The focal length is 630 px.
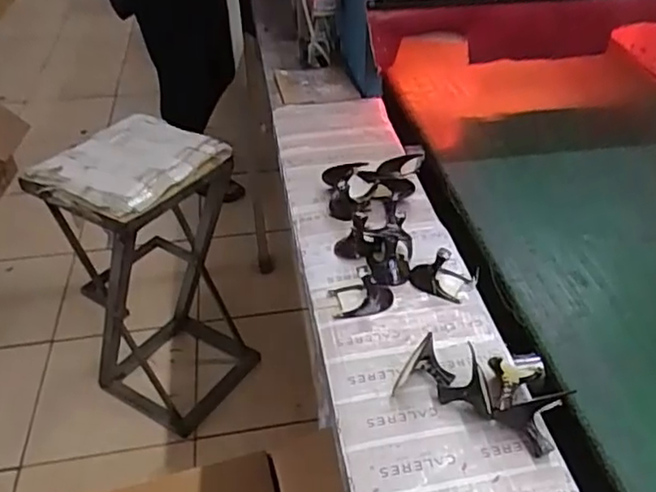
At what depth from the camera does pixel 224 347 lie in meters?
1.765

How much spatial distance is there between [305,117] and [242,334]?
84.6cm

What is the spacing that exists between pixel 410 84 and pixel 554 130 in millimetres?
289

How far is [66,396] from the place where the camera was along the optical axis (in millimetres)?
1666

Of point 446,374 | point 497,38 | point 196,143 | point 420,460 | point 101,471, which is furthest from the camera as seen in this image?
point 101,471

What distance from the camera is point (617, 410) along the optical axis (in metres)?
0.617

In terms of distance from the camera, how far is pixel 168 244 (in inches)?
63.57

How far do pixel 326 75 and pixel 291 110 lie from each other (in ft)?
0.481

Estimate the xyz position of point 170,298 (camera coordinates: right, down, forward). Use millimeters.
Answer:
(-462, 154, 1885)

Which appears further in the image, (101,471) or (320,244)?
(101,471)

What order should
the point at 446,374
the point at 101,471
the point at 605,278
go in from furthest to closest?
1. the point at 101,471
2. the point at 605,278
3. the point at 446,374

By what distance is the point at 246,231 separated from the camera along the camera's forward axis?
2.130 meters

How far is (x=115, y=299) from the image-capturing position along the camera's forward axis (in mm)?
1302

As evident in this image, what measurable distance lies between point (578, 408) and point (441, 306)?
0.186 metres

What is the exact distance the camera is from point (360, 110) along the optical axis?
1.112 meters

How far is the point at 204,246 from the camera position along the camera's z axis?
158.1 centimetres

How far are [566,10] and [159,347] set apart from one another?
1295mm

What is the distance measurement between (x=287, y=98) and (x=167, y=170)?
0.297 m

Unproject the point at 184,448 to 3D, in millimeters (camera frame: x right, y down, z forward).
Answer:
(-343, 487, 1540)

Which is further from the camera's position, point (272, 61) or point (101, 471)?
point (101, 471)

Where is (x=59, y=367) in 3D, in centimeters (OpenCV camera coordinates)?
(-71.3, 32.3, 173.0)

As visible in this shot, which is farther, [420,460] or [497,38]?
[497,38]

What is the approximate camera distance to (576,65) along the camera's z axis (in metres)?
1.177
